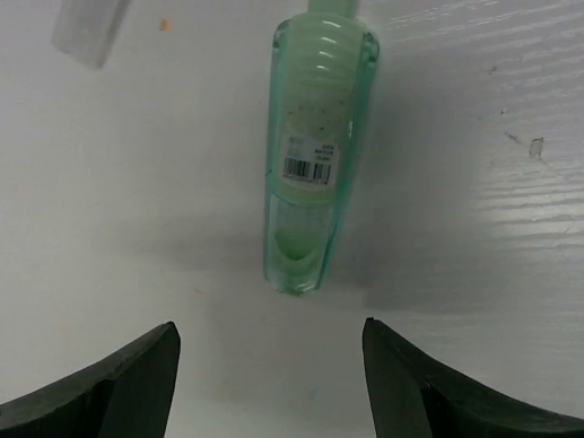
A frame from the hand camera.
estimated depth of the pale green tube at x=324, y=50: 0.117m.
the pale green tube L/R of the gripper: Right.
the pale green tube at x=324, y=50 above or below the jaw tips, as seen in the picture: Above.
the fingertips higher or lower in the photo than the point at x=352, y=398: Higher.
